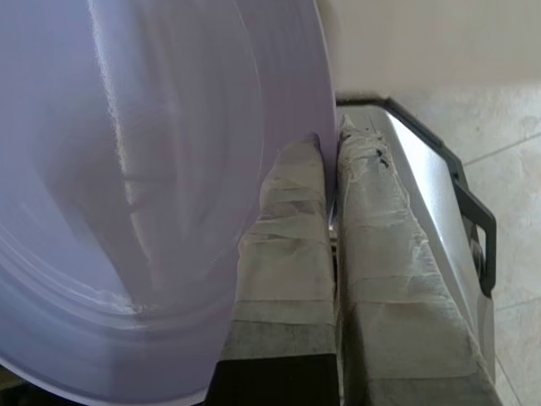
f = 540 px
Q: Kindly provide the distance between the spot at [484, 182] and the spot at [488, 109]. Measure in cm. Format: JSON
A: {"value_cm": 15.3}
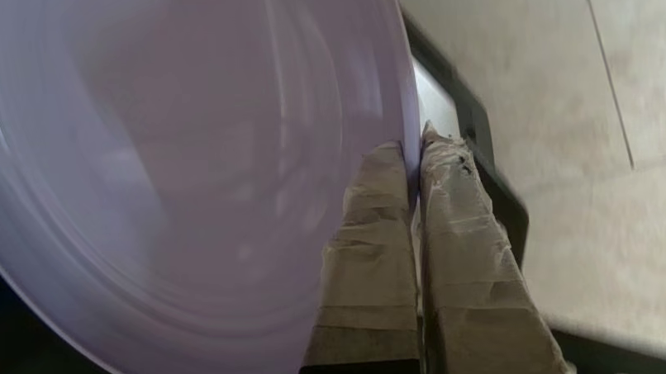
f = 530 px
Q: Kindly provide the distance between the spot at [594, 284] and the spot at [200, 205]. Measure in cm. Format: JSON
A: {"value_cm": 68.8}
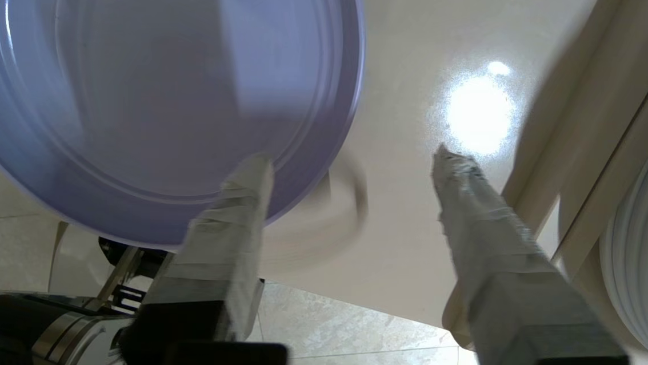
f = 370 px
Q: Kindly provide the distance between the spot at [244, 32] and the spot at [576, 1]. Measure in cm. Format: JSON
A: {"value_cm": 16.0}
